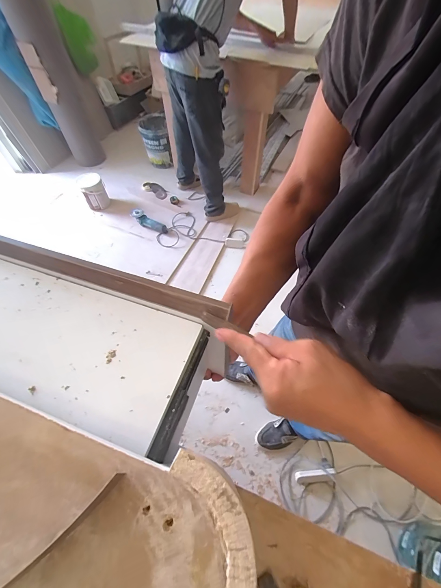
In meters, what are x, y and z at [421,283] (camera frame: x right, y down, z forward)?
(0.131, -0.007, 0.167)

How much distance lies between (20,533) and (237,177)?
2244 millimetres

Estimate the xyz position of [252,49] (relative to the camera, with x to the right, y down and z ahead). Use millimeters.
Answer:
(179, -1373, 1431)

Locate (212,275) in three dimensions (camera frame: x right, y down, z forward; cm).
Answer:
(-5.2, -11.6, 159.2)

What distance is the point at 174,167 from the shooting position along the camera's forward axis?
2254mm

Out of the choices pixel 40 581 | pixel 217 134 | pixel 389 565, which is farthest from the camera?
pixel 217 134

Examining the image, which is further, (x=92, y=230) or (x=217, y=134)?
(x=92, y=230)

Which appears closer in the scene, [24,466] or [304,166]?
[24,466]

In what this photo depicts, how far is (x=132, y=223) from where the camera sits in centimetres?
183.7

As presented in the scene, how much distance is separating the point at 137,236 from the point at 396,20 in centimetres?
175.6

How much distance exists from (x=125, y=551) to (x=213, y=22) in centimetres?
169.7

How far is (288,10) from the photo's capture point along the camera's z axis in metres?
1.28

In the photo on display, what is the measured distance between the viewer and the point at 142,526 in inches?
7.17

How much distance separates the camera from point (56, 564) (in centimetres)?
17.1

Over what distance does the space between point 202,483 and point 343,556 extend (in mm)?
314

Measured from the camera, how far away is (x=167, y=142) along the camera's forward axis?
2083 mm

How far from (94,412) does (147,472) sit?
9.0 cm

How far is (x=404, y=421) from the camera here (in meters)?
0.19

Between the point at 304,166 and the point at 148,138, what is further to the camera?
the point at 148,138

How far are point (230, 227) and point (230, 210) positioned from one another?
20.8cm

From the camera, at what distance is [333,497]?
966 millimetres

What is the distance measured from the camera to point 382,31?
0.551 ft

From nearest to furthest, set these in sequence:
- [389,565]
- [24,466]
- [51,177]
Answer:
[24,466], [389,565], [51,177]
